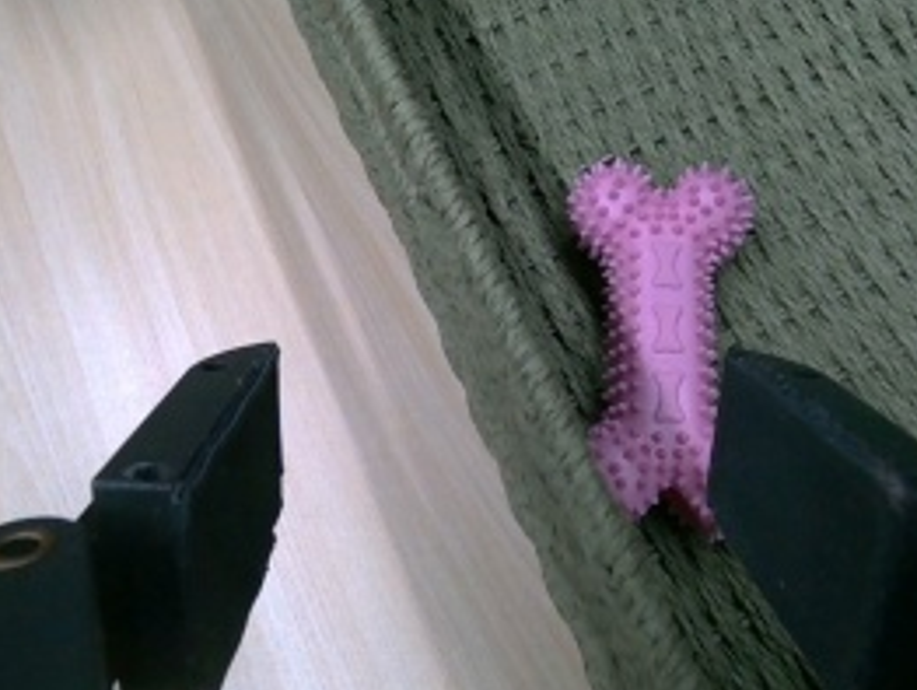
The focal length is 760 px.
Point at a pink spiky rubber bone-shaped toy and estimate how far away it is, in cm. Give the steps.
Location: (663, 232)
Opposite edges: (648, 506), (662, 191)
Span in the image = sqrt((662 - 648)**2 + (506 - 191)**2) = 315 px
Actual span ~ 9.7 cm
Depth = focal length * actual span / span in the image = 760 * 9.7 / 315 = 23.4 cm
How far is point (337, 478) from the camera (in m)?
0.256
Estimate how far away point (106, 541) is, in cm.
6.9
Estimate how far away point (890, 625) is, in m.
0.069
